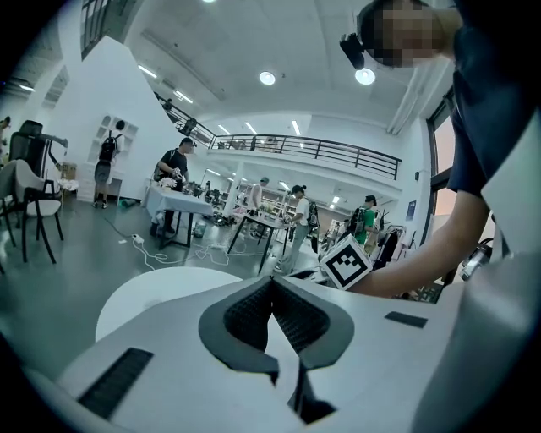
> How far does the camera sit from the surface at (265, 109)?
514 cm
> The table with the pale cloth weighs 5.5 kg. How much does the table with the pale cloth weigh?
The table with the pale cloth weighs 5.5 kg.
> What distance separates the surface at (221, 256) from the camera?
198 cm
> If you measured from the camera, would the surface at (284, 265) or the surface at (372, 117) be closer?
the surface at (284, 265)
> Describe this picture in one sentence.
A wide-angle view over a gripper's dark fingers shows a person reaching in from the right, with several people standing around tables in a large white hall.
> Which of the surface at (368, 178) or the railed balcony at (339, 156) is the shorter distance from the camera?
the surface at (368, 178)
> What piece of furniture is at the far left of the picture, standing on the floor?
A chair
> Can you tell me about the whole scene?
The photo shows a big, bright indoor space with white walls, ceiling lights and a railed upper level. Several people stand near tables in the background, with cables on the floor and chairs at the left. Up close are a gripper with dark ribbed fingers and a person in a dark shirt whose arm reaches down beside a black and white square marker.
